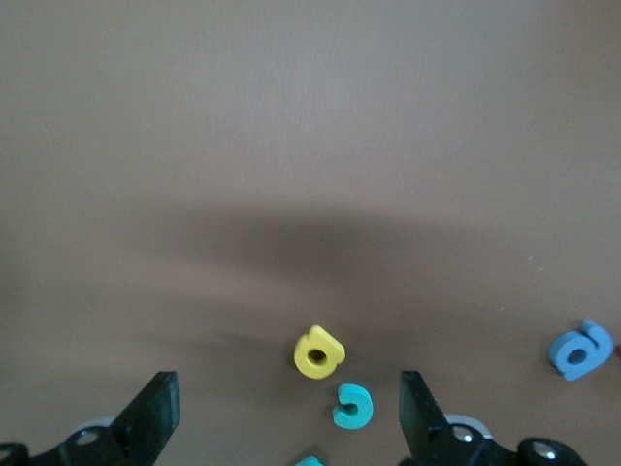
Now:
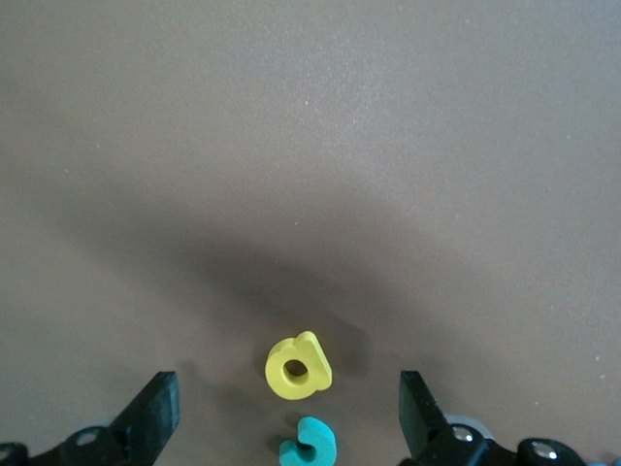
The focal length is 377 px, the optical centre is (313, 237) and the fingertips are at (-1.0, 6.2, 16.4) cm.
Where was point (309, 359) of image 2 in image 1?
[323, 346]
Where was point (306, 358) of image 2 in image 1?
[321, 345]
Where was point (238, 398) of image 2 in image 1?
[282, 385]
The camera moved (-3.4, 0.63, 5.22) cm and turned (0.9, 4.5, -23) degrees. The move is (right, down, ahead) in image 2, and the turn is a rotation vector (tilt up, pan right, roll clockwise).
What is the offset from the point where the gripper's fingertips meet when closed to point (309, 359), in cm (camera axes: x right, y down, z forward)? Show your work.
Same point in image 1: (323, 346)
Lens distortion: small
With the camera's turn undone = (323, 346) rotated by (-0.9, -4.5, 23) degrees = (249, 342)
Disparity in x = 249 - 309 = -60 px
Pixels from centre = 249 - 313 = -64 px
Depth = (focal length * move right - pixels from centre * move ahead) / disparity = (377 * (-3.4) - (-64) * 5.22) / (-60) = (-1281.8 - (-334.08)) / (-60) = -947.72 / (-60) = 15.8 cm
Right of the camera = (x - centre x) * depth / focal length = (309 - 313) * 15.8 / 377 = -0.2 cm
Down from the camera = (y - centre y) * depth / focal length = (359 - 237) * 15.8 / 377 = 5.1 cm
Offset = (right, down, depth) - fingertips = (-0.2, 5.1, 15.8) - (-1.0, 6.2, 16.4) = (0.8, -1.1, -0.6) cm
Would the fingertips close on that exact spot? maybe
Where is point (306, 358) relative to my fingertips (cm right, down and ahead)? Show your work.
Same point in image 1: (321, 345)
Lens distortion: small
With the camera's turn undone = (321, 345) rotated by (-0.9, -4.5, 23) degrees = (248, 341)
Disparity in x = 248 - 306 = -58 px
Pixels from centre = 248 - 313 = -65 px
Depth = (focal length * move right - pixels from centre * move ahead) / disparity = (377 * (-3.4) - (-65) * 5.22) / (-58) = (-1281.8 - (-339.3)) / (-58) = -942.5 / (-58) = 16.2 cm
Right of the camera = (x - centre x) * depth / focal length = (306 - 313) * 16.2 / 377 = -0.3 cm
Down from the camera = (y - centre y) * depth / focal length = (358 - 237) * 16.2 / 377 = 5.2 cm
Offset = (right, down, depth) - fingertips = (-0.3, 5.2, 16.2) - (-1.0, 6.2, 16.4) = (0.7, -1.0, -0.2) cm
Would the fingertips close on that exact spot? maybe
